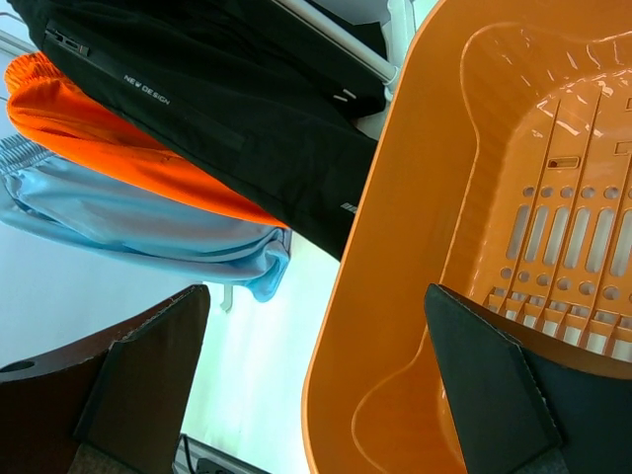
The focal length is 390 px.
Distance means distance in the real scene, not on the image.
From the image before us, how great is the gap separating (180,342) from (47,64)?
0.407 m

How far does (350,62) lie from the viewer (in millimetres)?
493

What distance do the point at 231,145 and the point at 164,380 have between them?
10.23 inches

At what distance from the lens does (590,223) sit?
30.4 centimetres

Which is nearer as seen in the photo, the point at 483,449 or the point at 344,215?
the point at 483,449

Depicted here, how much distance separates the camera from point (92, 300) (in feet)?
2.654

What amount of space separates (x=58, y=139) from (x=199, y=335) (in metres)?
0.329

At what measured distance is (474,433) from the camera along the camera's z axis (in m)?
0.105

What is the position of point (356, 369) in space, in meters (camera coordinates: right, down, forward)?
(0.029, 0.099, 0.299)

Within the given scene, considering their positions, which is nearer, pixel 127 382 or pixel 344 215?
pixel 127 382

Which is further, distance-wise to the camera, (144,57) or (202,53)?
(202,53)

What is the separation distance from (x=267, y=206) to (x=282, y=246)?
0.311m

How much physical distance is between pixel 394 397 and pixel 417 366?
36 mm

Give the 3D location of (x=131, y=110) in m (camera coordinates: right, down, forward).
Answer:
(-0.149, -0.104, 0.305)

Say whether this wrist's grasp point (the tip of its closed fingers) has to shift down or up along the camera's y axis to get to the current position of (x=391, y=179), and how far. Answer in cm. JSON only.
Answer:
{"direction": "up", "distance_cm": 6.8}

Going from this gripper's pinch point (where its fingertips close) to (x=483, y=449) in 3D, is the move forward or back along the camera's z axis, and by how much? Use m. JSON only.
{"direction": "back", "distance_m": 0.050}

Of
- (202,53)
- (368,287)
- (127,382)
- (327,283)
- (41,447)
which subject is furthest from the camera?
(327,283)

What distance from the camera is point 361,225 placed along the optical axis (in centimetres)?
29.2

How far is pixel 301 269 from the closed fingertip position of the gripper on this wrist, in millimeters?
479

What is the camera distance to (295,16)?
1.448ft

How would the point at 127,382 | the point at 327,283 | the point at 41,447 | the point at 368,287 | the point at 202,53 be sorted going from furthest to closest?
the point at 327,283
the point at 202,53
the point at 368,287
the point at 127,382
the point at 41,447

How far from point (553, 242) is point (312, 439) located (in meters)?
0.249

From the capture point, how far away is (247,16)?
1.420 feet

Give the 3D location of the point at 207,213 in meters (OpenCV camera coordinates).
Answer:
(-0.178, -0.044, 0.615)

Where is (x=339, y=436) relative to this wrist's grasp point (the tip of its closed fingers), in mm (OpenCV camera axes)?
(15, 119, 123)

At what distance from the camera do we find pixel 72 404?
69 mm

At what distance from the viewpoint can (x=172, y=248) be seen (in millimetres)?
580
